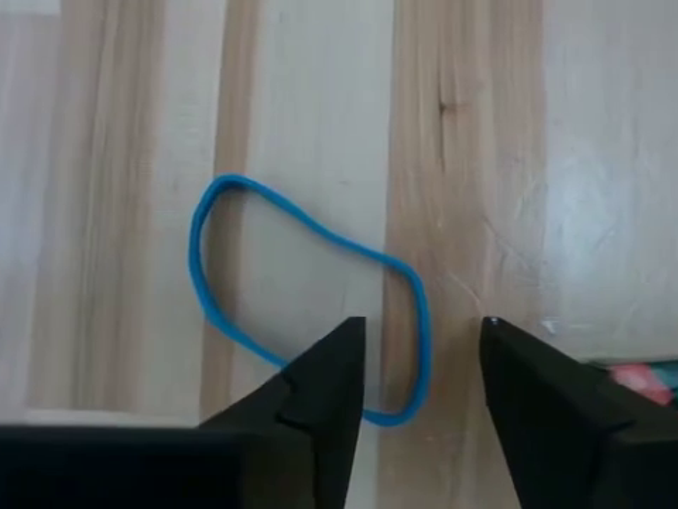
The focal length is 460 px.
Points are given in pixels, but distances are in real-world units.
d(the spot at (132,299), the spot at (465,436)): 8.6 cm.
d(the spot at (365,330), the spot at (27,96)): 10.3 cm.
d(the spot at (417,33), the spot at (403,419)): 9.3 cm.
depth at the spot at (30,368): 11.7 cm.
